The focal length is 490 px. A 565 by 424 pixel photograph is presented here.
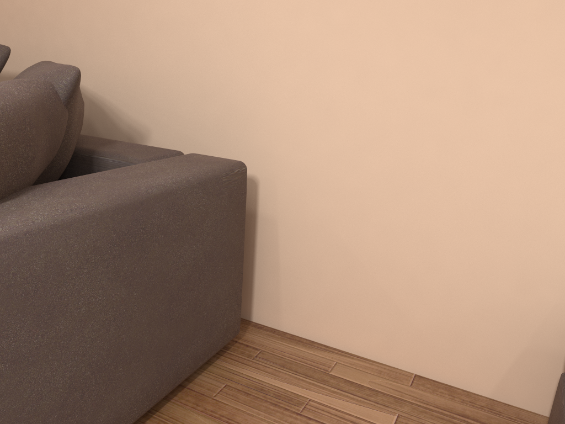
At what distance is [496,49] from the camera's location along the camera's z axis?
58.8 inches

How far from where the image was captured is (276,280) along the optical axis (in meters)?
2.05

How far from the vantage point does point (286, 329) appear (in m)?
2.09

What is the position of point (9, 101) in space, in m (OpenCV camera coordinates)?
(-0.61, -0.25, 1.09)

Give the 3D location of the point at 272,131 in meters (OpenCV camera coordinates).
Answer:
(-0.04, -0.31, 1.90)

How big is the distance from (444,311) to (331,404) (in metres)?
0.52

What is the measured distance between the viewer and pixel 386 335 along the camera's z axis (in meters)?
1.88

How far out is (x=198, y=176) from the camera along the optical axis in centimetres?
150

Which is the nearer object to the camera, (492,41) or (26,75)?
(492,41)

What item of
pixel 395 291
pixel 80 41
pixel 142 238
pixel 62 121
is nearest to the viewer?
pixel 142 238

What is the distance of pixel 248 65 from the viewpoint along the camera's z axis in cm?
189

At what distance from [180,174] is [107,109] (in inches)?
39.5

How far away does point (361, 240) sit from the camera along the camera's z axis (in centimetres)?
184

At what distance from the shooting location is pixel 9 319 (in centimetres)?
98

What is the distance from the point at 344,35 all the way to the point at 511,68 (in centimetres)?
55

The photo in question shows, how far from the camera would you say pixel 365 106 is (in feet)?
5.63

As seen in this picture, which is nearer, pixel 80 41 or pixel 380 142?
pixel 380 142

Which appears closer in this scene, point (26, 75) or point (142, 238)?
point (142, 238)

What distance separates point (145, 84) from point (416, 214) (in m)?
1.27

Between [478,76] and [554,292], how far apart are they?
735 millimetres

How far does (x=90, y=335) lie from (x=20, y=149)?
1.54 feet

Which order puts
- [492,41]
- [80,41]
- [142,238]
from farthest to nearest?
1. [80,41]
2. [492,41]
3. [142,238]

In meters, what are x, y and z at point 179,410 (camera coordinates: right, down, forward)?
(-0.33, 0.64, 1.59)
